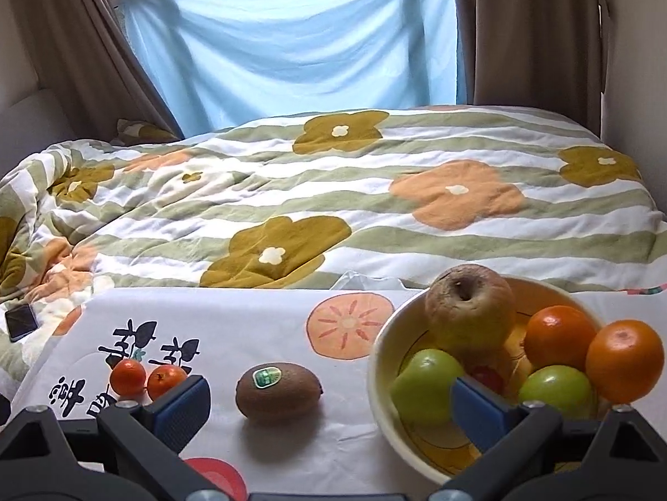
- Can you estimate how long the kiwi is?
- About 0.066m, I think.
- How much is the width of the kiwi?
- It's about 0.045m across.
- How far away does the bowl sit from the point where this was shot?
- Around 0.264m.
